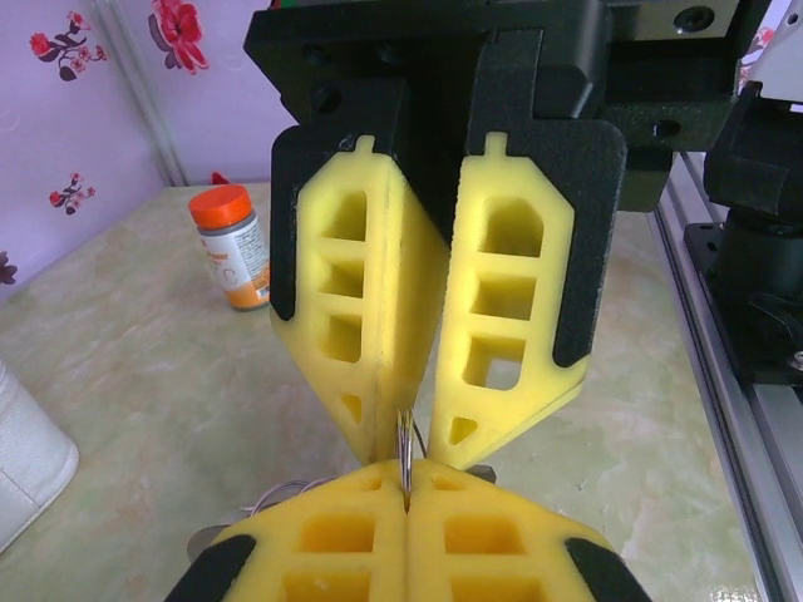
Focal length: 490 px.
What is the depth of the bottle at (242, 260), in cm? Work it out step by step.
Physical size: about 11.5 cm
Edges: (213, 189), (261, 306)
Apparent size = sqrt((261 - 213)^2 + (306 - 189)^2) = 126 px
Depth = focal length * physical size / apparent size = 490 * 11.5 / 126 = 44.7 cm
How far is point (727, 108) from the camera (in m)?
0.094
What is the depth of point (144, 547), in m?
0.288
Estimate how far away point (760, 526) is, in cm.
25.2
